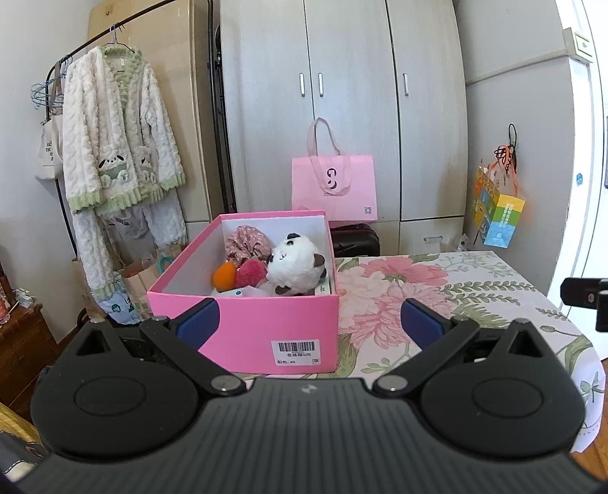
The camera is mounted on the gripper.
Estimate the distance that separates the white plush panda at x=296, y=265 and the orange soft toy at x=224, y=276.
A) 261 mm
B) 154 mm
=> B) 154 mm
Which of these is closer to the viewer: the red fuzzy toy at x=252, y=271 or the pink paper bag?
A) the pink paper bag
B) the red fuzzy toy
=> B) the red fuzzy toy
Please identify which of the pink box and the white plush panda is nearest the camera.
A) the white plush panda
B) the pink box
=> B) the pink box
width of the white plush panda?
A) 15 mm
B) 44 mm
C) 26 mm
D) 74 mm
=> D) 74 mm
